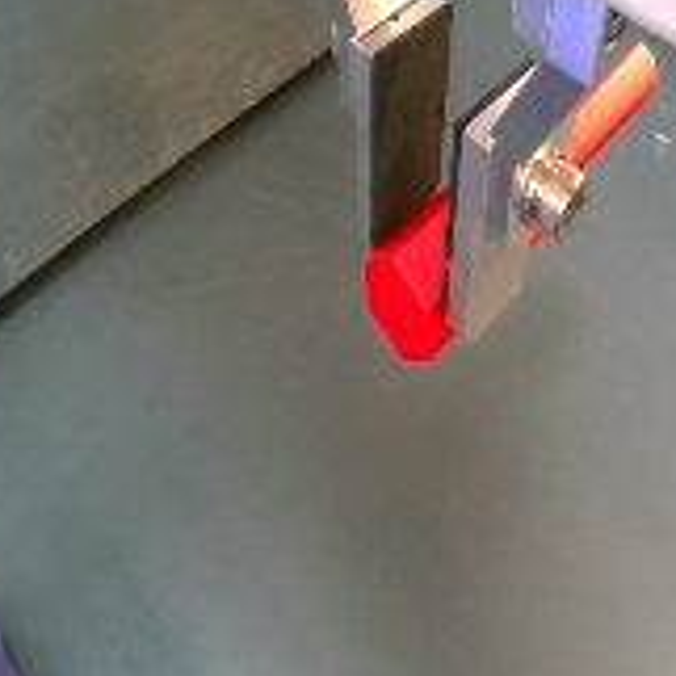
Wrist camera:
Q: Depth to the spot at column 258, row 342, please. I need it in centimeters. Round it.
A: 25 cm
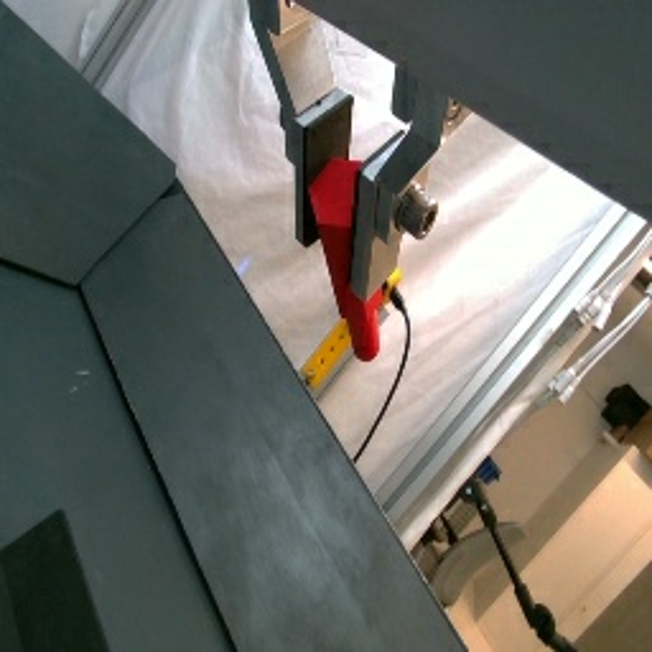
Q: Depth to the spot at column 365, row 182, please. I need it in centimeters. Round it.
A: 11 cm
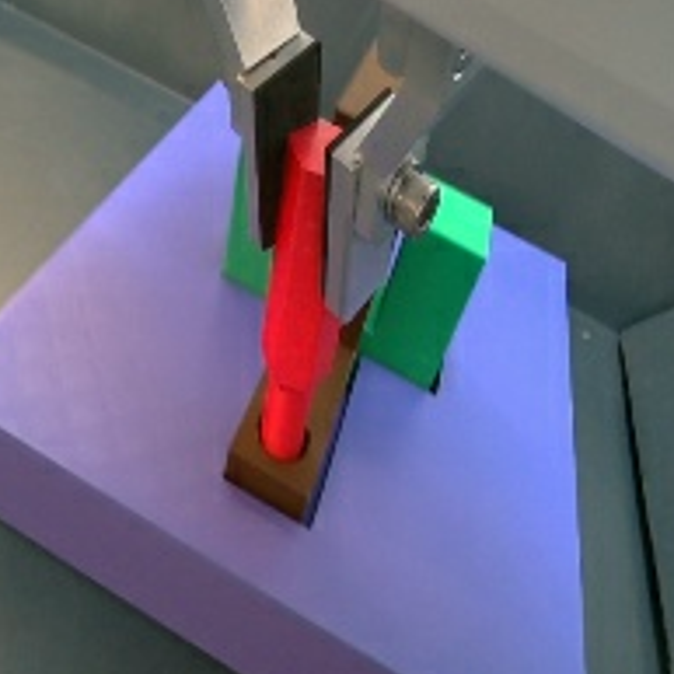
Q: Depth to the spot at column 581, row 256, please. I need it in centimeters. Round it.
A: 41 cm
